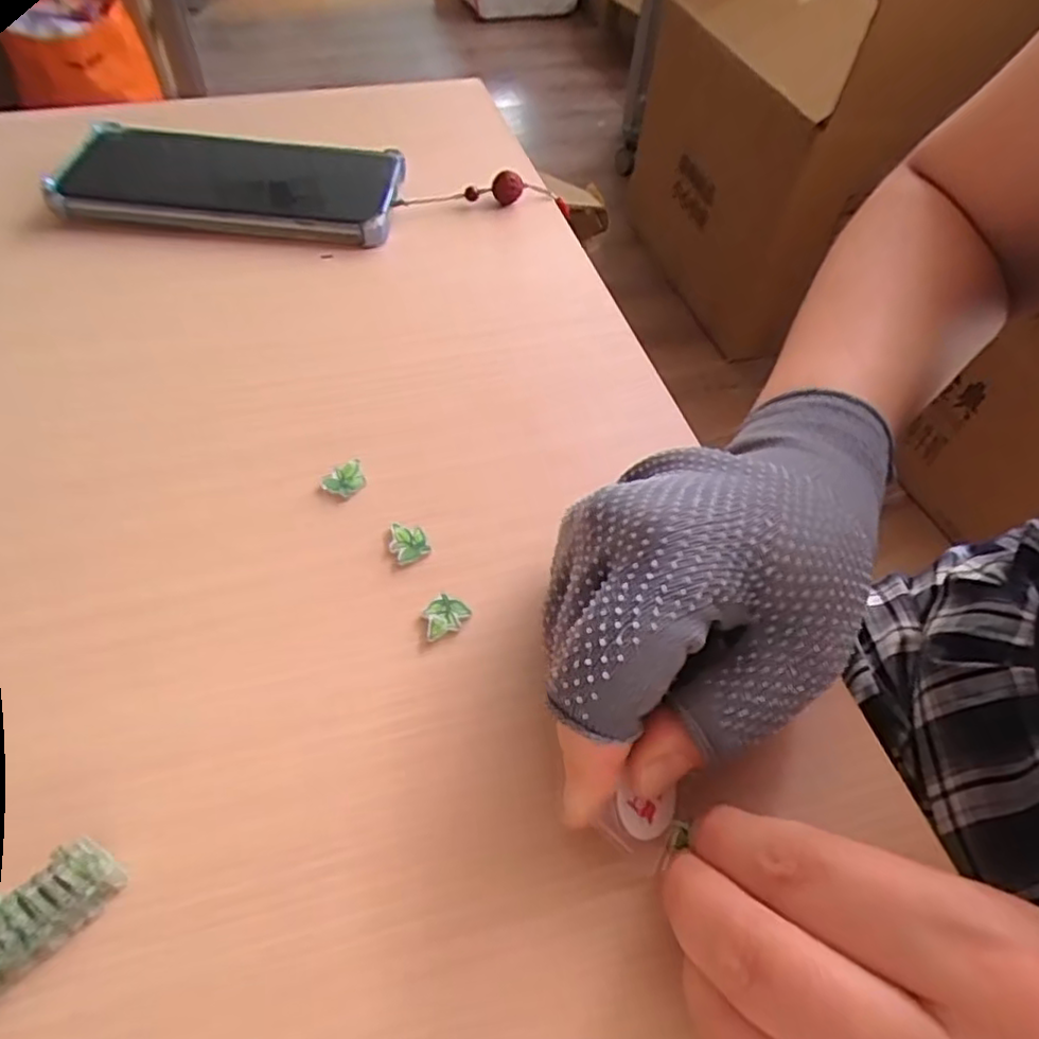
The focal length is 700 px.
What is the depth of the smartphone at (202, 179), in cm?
38.2
